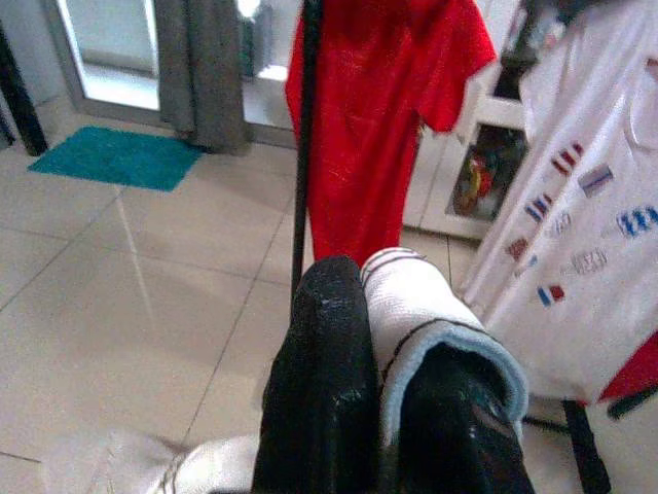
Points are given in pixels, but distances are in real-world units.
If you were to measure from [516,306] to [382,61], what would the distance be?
51.8 centimetres

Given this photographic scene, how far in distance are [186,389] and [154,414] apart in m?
0.074

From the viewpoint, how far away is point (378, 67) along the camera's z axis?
0.524 metres

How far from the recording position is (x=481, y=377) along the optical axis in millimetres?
62

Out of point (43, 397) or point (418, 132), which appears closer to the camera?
point (418, 132)

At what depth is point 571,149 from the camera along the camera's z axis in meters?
0.623

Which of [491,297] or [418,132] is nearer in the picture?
[418,132]

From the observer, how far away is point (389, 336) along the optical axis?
6.6 cm

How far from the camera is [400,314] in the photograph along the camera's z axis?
7.0cm

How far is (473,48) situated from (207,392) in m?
0.789

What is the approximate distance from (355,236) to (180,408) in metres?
0.523

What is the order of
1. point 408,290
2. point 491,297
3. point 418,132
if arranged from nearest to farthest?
point 408,290, point 418,132, point 491,297

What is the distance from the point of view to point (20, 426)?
31.72 inches

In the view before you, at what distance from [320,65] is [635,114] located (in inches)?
16.85

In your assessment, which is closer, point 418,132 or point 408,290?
point 408,290

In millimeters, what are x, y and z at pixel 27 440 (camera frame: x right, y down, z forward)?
(-572, 365, 789)

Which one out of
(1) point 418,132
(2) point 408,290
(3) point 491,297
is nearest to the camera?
(2) point 408,290

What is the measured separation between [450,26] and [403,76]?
8.2 centimetres

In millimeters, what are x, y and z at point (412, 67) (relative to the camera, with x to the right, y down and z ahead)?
(93, -205, 480)

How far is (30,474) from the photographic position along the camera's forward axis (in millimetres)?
750

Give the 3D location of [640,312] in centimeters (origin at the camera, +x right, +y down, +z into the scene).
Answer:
(45.7, 9.7, 61.8)

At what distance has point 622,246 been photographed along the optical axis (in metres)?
0.613

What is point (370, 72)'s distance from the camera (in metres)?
0.538
